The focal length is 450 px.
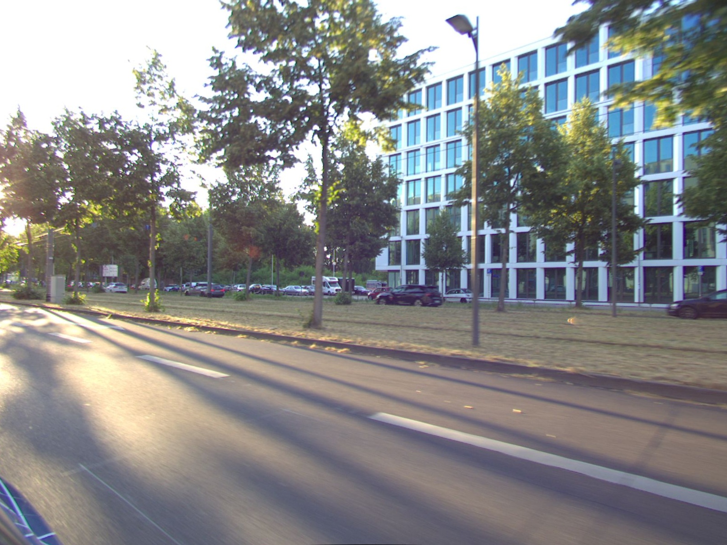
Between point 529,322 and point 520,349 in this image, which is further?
point 529,322

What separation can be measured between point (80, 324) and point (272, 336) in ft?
30.7

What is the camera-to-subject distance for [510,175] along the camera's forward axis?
20842 mm

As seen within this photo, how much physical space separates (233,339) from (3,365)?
449 cm

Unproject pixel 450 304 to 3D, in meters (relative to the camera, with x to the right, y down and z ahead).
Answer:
(4.82, 1.71, 25.02)

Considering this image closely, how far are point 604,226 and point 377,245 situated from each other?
17646 millimetres

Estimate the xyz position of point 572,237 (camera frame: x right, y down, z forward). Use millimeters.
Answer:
(13306, -2176, 28743)

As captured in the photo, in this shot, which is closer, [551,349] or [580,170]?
[551,349]

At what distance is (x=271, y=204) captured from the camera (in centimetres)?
3318

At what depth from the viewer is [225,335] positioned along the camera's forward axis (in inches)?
479

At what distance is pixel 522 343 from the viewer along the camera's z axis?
964 centimetres

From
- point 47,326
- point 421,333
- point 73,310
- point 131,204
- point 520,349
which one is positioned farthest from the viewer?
point 73,310

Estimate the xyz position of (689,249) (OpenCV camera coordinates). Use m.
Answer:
(25.38, -1.73, 34.94)

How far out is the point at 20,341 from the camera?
11420 millimetres

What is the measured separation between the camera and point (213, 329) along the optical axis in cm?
1263

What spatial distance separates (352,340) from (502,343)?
3.19 metres

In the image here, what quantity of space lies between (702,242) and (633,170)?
14.3m

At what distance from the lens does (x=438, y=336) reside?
10.9 meters

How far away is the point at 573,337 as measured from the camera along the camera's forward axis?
1103cm

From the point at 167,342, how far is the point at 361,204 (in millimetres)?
15959

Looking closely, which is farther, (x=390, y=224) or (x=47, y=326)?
(x=390, y=224)

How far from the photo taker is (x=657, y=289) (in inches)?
1431

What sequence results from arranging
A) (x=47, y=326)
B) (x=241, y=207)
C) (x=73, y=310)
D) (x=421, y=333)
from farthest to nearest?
(x=241, y=207)
(x=73, y=310)
(x=47, y=326)
(x=421, y=333)
